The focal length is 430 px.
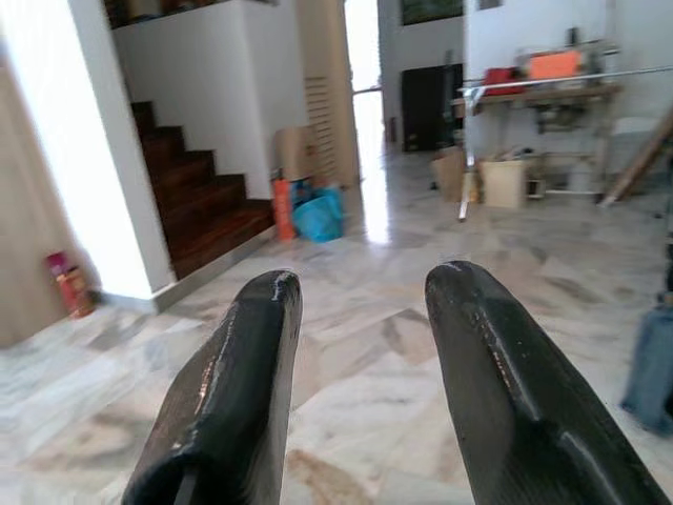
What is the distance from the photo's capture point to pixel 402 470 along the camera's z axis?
1.01 meters

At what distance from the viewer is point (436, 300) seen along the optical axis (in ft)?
0.32

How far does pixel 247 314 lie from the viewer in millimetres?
74

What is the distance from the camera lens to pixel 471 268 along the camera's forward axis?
94 millimetres

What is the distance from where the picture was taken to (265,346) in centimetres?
6.8

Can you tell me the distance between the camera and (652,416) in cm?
97.0

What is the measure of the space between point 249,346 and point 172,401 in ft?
0.04

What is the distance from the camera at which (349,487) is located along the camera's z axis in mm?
985

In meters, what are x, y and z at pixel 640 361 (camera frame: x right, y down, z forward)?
(0.714, 0.264, 0.993)

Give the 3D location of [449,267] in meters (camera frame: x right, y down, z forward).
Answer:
(0.026, 0.004, 0.100)

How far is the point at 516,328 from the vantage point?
0.229ft

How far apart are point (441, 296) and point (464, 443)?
30mm

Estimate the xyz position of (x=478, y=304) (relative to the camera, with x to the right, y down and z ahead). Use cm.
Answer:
(2.6, 1.0, 7.7)

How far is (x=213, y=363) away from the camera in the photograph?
64mm
